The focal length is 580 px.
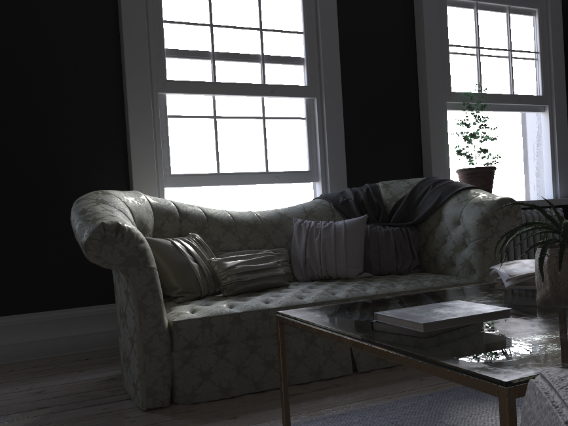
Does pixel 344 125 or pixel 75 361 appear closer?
pixel 75 361

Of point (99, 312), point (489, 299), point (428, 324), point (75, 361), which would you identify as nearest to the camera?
point (428, 324)

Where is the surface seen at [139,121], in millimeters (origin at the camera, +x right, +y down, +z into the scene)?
(-1077, -679, 4333)

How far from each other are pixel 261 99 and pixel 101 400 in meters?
2.78

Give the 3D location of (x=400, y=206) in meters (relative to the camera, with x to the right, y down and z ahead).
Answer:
(0.86, -0.05, 4.29)

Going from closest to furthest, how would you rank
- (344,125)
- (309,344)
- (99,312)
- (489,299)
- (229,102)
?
(489,299), (309,344), (99,312), (229,102), (344,125)

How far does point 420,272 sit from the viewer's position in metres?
4.04

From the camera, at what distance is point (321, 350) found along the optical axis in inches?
125

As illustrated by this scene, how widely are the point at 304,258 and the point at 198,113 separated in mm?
1530

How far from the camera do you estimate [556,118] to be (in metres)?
6.18

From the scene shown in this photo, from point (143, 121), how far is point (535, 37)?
426 centimetres

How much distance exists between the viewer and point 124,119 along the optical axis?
14.5 ft

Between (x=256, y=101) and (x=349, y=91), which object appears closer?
(x=256, y=101)

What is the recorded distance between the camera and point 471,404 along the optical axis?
2613 mm

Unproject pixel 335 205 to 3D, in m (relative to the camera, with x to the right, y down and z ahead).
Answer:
(0.39, -0.06, 4.40)

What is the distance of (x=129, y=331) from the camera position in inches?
115

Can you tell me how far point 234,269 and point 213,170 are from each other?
1.42m

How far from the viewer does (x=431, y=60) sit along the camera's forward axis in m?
5.50

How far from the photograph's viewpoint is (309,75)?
498 centimetres

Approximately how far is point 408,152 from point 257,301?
2876 millimetres

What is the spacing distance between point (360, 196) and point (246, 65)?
1.44 meters

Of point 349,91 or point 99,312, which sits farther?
point 349,91

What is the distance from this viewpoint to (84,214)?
9.68ft
